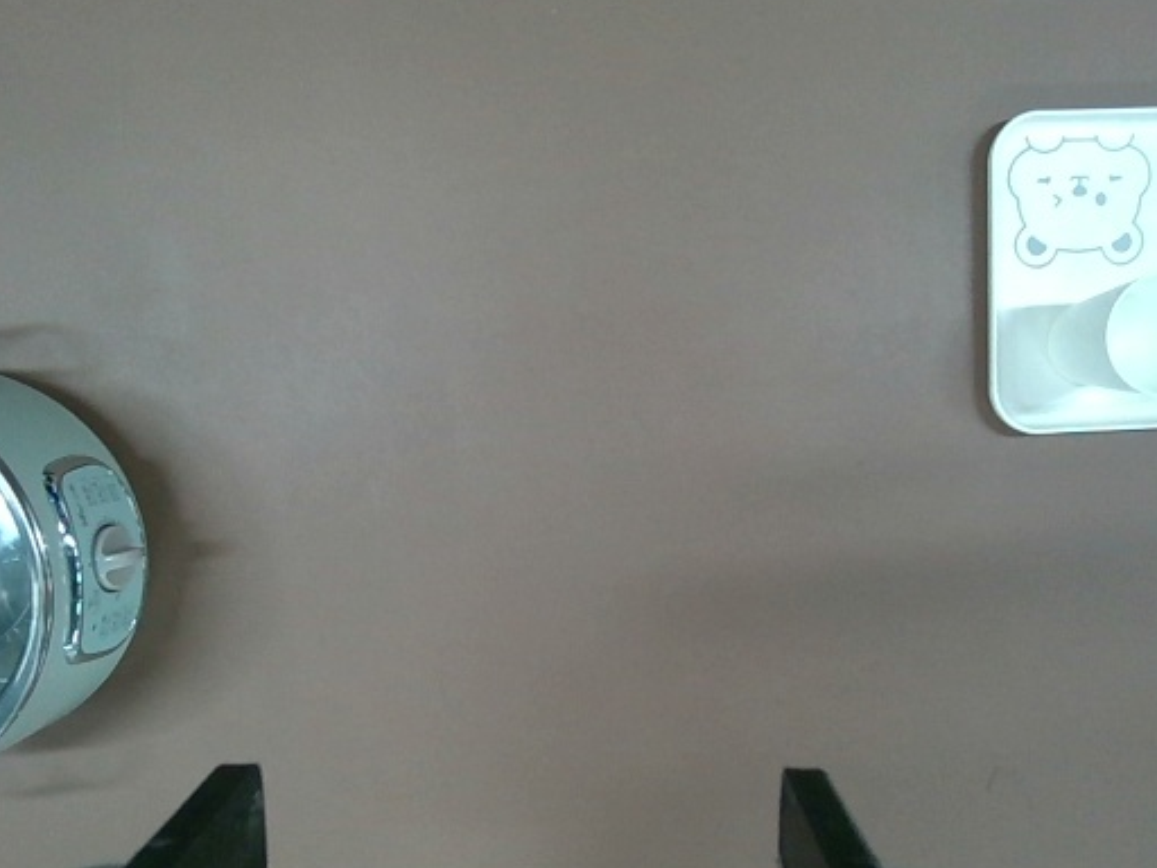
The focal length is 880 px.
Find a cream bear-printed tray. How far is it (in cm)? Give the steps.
Location: (1140, 238)
Endpoints: (1140, 109), (1140, 428)
Size in the image = 428 - 109 = 319 px
Real size: about 22.2 cm
Distance from the camera = focal length * real size / size in the image = 880 * 22.2 / 319 = 61.2 cm
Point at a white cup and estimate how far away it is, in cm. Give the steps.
Location: (1144, 337)
Endpoints: (1136, 281), (1136, 392)
Size in the image = 392 - 281 = 111 px
Real size: about 6.7 cm
Distance from the camera = focal length * real size / size in the image = 880 * 6.7 / 111 = 53.1 cm
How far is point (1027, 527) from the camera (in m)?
0.63
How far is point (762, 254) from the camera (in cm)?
60.6
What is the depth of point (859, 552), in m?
0.63
